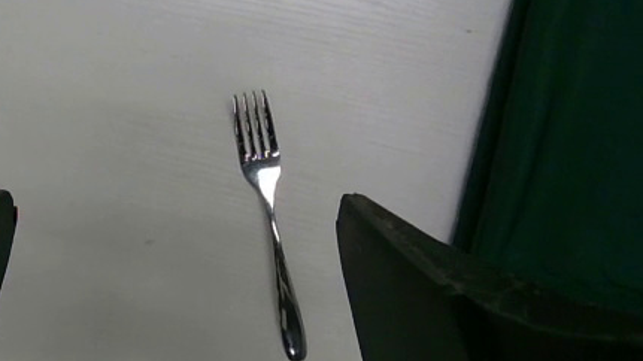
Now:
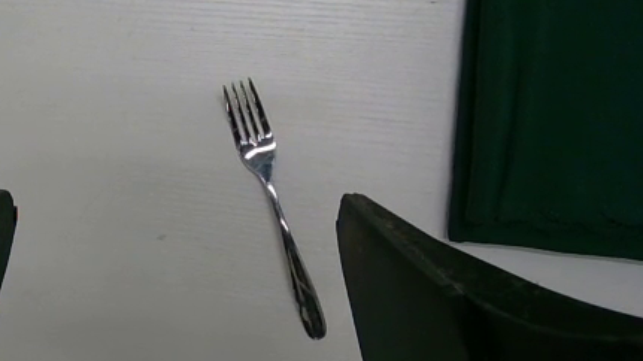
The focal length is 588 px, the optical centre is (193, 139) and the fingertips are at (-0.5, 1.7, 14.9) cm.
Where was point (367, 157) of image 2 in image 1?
[374, 185]
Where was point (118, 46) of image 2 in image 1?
[125, 35]
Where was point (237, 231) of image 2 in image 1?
[229, 245]
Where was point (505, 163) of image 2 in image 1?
[516, 210]
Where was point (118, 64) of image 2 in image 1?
[123, 54]
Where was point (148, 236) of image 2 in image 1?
[136, 239]
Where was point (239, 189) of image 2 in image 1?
[236, 202]
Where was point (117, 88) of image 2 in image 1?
[119, 80]
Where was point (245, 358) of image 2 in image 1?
out of view
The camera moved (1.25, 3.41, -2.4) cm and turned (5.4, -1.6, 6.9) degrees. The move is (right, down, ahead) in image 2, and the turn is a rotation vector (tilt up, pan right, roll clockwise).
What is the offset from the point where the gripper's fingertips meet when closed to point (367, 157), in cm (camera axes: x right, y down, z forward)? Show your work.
Match in image 1: (374, 185)
Lens distortion: small
With the camera's turn undone = (374, 185) rotated by (-5.4, 1.6, -6.9) degrees = (402, 218)
Parallax in y = 218 - 157 = 61 px
Pixels from centre = 218 - 139 = 79 px
Depth = (focal length * move down - pixels from centre * move ahead) / parallax = (588 * 3.41 - 79 * (-2.4)) / 61 = (2005.08 - (-189.6)) / 61 = 2194.68 / 61 = 36.0 cm
Right of the camera = (x - centre x) * depth / focal length = (367 - 193) * 36.0 / 588 = 10.7 cm
Down from the camera = (y - centre y) * depth / focal length = (157 - 139) * 36.0 / 588 = 1.1 cm
Offset = (right, down, depth) - fingertips = (10.7, 1.1, 36.0) - (-0.5, 1.7, 14.9) = (11.2, -0.6, 21.1) cm
Between the fingers? no
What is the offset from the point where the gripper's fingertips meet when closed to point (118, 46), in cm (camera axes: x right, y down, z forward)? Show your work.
Match in image 1: (125, 35)
Lens distortion: small
With the camera's turn undone = (125, 35) rotated by (-5.4, 1.6, -6.9) degrees = (134, 99)
Parallax in y = 99 - 46 = 53 px
Pixels from centre = 99 - 139 = -40 px
Depth = (focal length * move down - pixels from centre * move ahead) / parallax = (588 * 3.41 - (-40) * (-2.4)) / 53 = (2005.08 - 96) / 53 = 1909.08 / 53 = 36.0 cm
Right of the camera = (x - centre x) * depth / focal length = (118 - 193) * 36.0 / 588 = -4.6 cm
Down from the camera = (y - centre y) * depth / focal length = (46 - 139) * 36.0 / 588 = -5.7 cm
Offset = (right, down, depth) - fingertips = (-4.6, -5.7, 36.0) - (-0.5, 1.7, 14.9) = (-4.1, -7.4, 21.1) cm
Between the fingers? no
